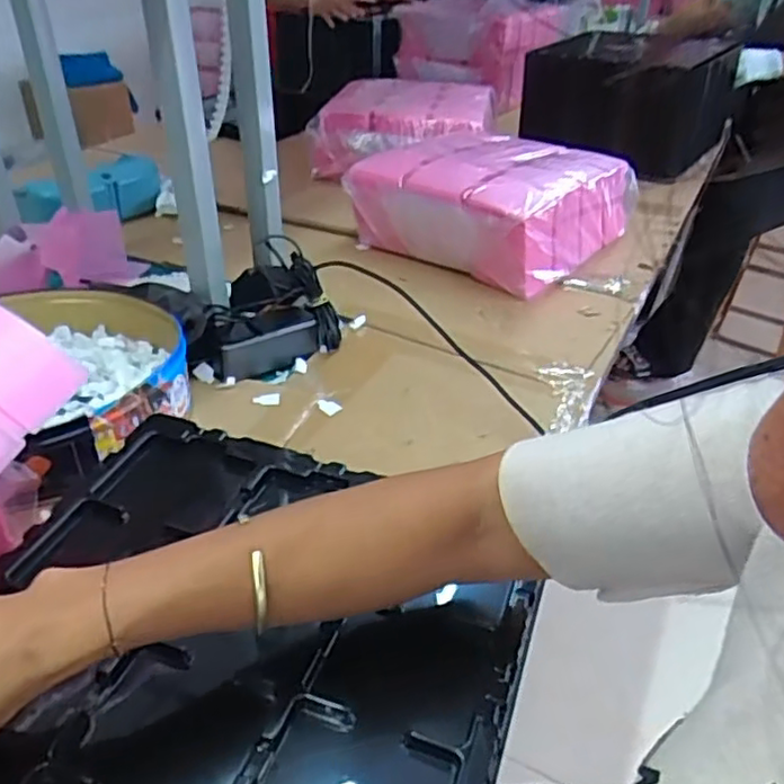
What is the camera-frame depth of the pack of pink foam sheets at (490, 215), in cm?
111.3
